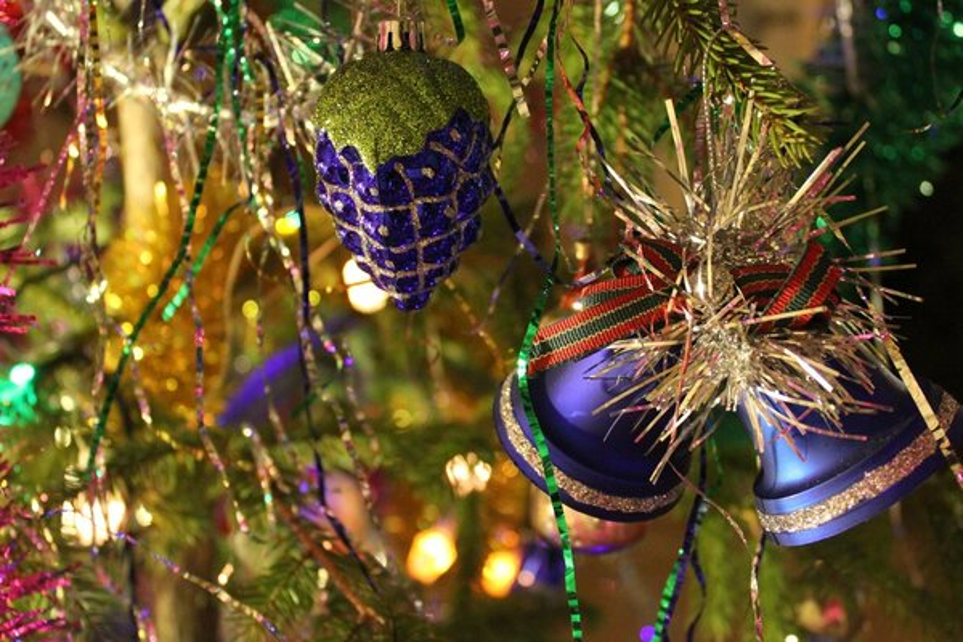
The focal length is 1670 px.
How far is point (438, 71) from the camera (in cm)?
42.9
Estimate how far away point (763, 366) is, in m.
0.428
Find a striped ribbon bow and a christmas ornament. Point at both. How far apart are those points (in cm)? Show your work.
Striped ribbon bow: pixel (666, 300), depth ~ 43.6 cm
Christmas ornament: pixel (405, 164), depth ~ 42.3 cm
Gap in the image plane ~ 7.6 cm
Depth gap = 43.6 - 42.3 = 1.3 cm
Distance = sqrt(gap in the image plane**2 + depth gap**2) = sqrt(7.6**2 + 1.3**2) = 7.7 cm
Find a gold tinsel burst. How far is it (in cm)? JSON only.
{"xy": [721, 312], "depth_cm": 42.3}
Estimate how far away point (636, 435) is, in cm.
45.9
